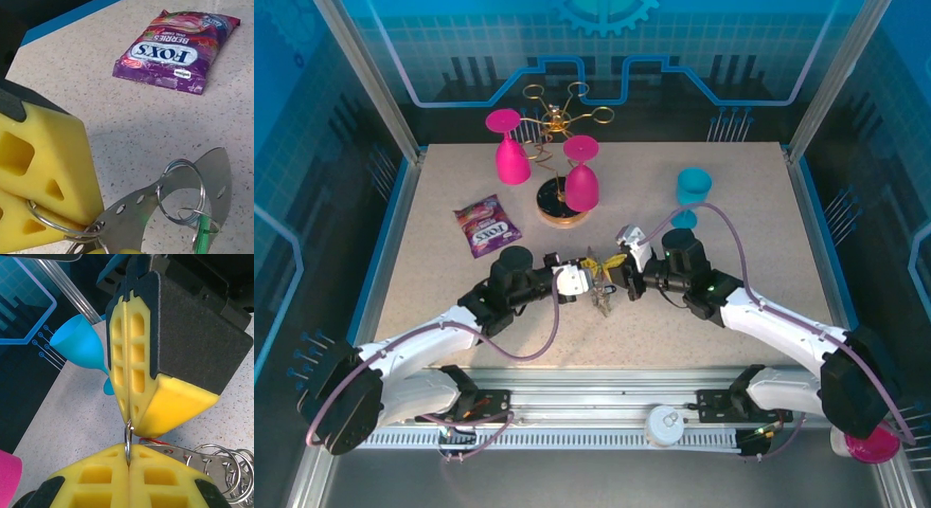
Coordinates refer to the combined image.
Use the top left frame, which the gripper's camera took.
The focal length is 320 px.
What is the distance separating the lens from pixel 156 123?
397 millimetres

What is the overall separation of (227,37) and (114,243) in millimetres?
442

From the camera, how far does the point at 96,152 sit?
0.383 meters

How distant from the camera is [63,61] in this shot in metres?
0.539

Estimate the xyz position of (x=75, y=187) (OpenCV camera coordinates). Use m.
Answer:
(-0.015, 0.018, 0.091)

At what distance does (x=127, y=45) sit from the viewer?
53.2 centimetres

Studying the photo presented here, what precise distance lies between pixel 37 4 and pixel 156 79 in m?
0.353

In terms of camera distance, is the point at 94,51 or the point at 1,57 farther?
the point at 94,51

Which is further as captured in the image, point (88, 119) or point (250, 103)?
point (88, 119)

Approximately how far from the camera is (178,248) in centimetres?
28.3

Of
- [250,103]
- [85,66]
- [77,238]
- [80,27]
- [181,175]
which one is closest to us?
[77,238]

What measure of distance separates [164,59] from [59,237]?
381 mm

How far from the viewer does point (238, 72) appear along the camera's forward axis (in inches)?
17.12

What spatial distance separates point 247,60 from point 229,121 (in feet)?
0.386

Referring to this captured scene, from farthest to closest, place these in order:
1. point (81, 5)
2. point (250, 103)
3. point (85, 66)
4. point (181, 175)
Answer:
1. point (81, 5)
2. point (85, 66)
3. point (250, 103)
4. point (181, 175)

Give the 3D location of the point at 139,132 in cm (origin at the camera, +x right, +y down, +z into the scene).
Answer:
(1.5, 0.7, 39.2)

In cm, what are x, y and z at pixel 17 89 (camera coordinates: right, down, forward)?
(-3.5, -1.2, 10.1)

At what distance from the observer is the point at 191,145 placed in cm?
36.3

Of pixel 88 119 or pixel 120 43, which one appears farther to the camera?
pixel 120 43

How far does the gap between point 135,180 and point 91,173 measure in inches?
9.62

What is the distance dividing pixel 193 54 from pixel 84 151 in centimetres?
36.1

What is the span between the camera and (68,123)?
0.102 m

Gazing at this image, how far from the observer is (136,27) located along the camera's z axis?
56.7 cm
